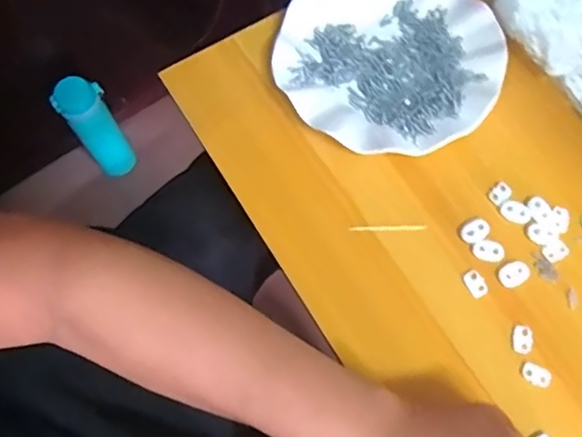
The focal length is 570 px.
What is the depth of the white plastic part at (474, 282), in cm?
42.3
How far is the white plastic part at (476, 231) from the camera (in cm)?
43.6
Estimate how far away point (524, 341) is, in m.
0.406
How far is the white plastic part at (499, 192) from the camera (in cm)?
44.7
